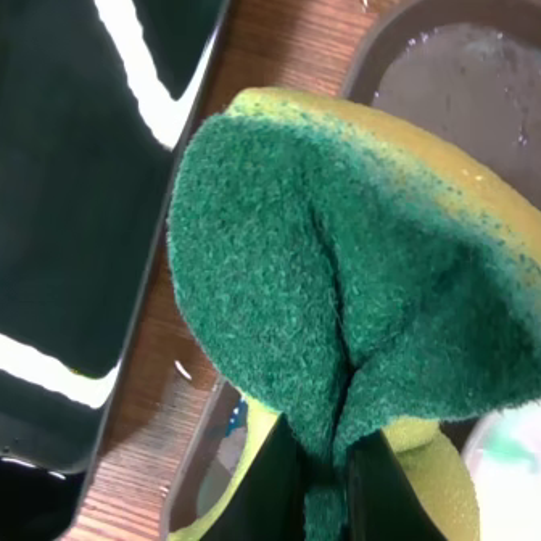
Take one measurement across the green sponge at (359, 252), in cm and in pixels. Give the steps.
Real span ≈ 6.4 cm
Edges: (254, 91), (466, 416)
Span in pixels = √((466 − 254)² + (416 − 91)²) = 388 px
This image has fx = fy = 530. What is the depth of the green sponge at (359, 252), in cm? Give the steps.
Depth = focal length × real span / span in pixels = 530 × 6.4 / 388 = 8.7 cm
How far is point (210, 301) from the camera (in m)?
0.090
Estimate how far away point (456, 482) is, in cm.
10.8
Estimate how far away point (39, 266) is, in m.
0.226
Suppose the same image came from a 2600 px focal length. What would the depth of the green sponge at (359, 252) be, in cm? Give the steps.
Depth = focal length × real span / span in pixels = 2600 × 6.4 / 388 = 42.9 cm
